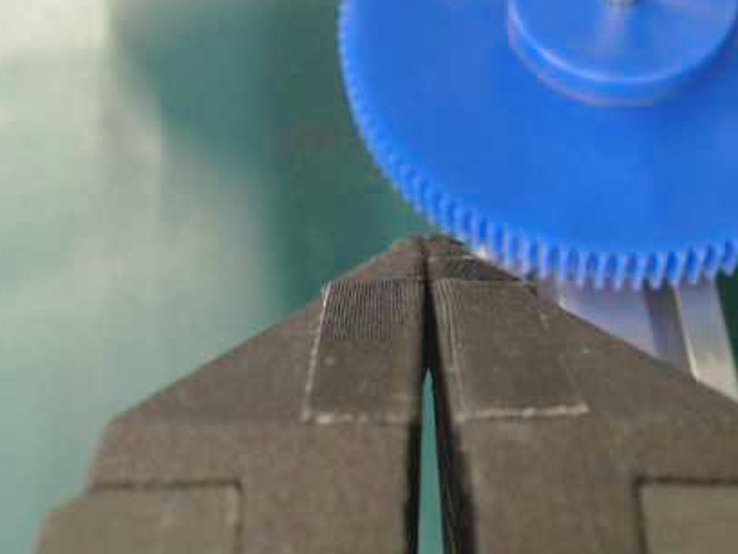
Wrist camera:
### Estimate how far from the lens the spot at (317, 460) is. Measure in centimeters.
About 8.8 cm.

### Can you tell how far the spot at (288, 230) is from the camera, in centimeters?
About 35.2 cm.

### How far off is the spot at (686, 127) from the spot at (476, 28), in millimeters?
About 63 mm.

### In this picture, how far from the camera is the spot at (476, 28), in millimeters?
About 318 mm.

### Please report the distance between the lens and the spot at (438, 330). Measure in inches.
About 5.1 in.

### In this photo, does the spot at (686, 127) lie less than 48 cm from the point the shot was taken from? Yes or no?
Yes.

